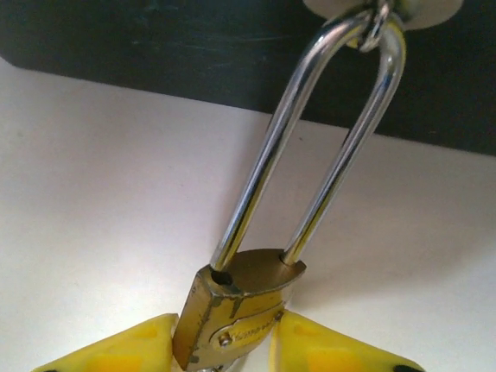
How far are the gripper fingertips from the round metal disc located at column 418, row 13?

approx. 8.2 cm

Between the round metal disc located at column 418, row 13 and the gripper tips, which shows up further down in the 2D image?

the gripper tips

